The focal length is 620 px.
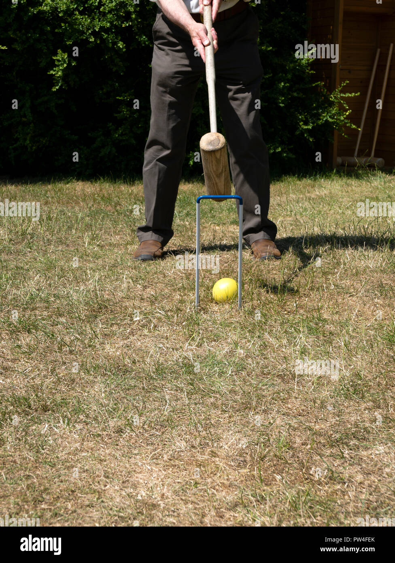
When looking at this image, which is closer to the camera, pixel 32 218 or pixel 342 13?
pixel 32 218

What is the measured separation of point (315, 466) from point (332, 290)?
1.48 m

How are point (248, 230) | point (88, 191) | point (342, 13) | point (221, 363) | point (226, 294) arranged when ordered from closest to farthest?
point (221, 363) < point (226, 294) < point (248, 230) < point (88, 191) < point (342, 13)

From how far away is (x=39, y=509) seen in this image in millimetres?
1507

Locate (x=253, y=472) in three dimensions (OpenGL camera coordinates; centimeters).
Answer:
(15, -51, -165)

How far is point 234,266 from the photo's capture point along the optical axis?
3350 mm

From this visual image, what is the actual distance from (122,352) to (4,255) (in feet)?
5.29

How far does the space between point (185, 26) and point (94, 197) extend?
2.45 meters

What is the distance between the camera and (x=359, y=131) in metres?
7.91

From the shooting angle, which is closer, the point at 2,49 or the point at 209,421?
the point at 209,421

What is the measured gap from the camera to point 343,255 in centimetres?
352

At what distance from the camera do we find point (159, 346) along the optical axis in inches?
96.0

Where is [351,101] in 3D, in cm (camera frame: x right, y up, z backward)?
(199, 233, -798)

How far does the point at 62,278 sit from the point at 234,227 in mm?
1498

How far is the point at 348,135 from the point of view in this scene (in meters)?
7.79

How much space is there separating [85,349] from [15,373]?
292 mm

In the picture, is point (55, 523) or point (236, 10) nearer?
point (55, 523)

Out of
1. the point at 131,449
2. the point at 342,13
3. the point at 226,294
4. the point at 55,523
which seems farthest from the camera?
the point at 342,13

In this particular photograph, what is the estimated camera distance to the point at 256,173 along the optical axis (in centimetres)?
347

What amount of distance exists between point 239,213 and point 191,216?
197 cm

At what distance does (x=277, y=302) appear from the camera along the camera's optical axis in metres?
2.84

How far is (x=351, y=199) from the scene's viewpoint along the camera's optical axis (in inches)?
207

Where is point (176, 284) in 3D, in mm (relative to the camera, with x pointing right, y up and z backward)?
(-108, -13, -3127)
